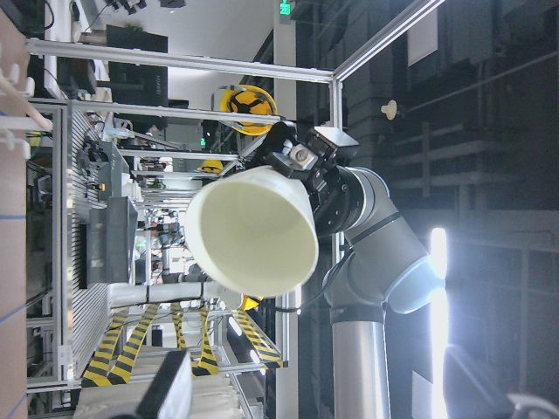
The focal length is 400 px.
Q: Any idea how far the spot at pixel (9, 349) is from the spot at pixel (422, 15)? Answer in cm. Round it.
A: Roughly 125 cm in a straight line.
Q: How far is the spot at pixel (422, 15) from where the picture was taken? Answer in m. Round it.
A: Approximately 0.92 m.
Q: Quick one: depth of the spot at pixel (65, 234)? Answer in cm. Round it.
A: Somewhere near 161 cm.
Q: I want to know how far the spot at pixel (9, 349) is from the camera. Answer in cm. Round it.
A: I'd say 96 cm.
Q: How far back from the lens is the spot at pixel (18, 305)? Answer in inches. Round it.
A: Depth: 41 in.
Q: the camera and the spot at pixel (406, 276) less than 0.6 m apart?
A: yes
